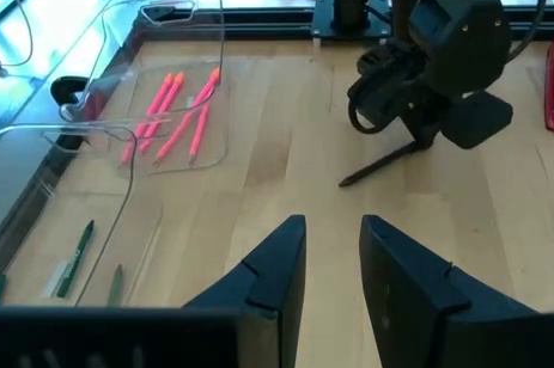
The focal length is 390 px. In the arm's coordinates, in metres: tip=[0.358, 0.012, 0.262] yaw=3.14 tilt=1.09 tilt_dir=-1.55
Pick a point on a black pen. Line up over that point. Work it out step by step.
Black pen: pixel (383, 165)
Going straight down, the gripper lands: below the picture
Offset right in the picture ≈ 0.078 m
Offset up in the picture ≈ 0.258 m
Picture right, in the arm's axes = (cos(yaw), sin(yaw)) = (cos(3.14), sin(3.14)) = (-1.000, 0.002)
Picture up, in the arm's axes = (-sin(yaw), cos(yaw)) = (-0.002, -1.000)
Move = offset right * picture right + offset up * picture up = 0.078 * (-1.000, 0.002) + 0.258 * (-0.002, -1.000) = (-0.079, -0.258) m
New position = tip + move = (0.358, 0.012) + (-0.079, -0.258) = (0.279, -0.246) m
Length of the move = sqrt((-0.079)^2 + (-0.258)^2) = 0.270 m
Lined up before the move (within 0.02 m)? 0.270 >= 0.02, so no
